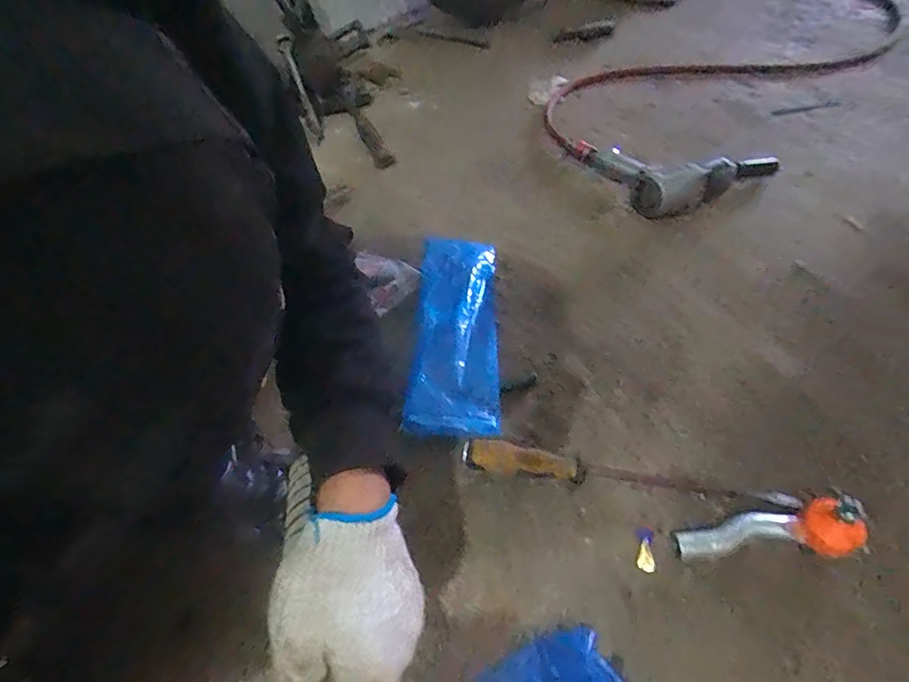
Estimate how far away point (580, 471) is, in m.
0.461
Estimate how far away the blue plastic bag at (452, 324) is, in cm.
63.2
